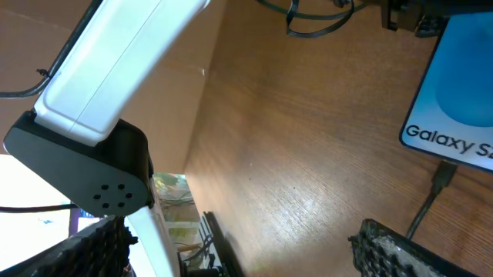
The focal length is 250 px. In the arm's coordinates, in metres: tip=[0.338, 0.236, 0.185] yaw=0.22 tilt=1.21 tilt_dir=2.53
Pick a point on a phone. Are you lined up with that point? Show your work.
Phone: pixel (447, 127)
Spot straight below the gripper: (475, 229)
Offset right in the picture ~ 0.004 m
Offset up in the picture ~ 0.079 m
Picture right, in the arm's axes = (cos(yaw), sin(yaw)) = (cos(0.22), sin(0.22)) = (0.976, 0.218)
Picture up, in the arm's axes = (-sin(yaw), cos(yaw)) = (-0.218, 0.976)
Move = offset right * picture right + offset up * picture up = 0.004 * (0.976, 0.218) + 0.079 * (-0.218, 0.976) = (-0.013, 0.078) m
Target = tip + move = (0.338, 0.236) + (-0.013, 0.078) = (0.325, 0.314) m
Distance to move = sqrt((-0.013)**2 + 0.078**2) = 0.079 m
Lined up (within 0.02 m)? 0.079 >= 0.02, so no
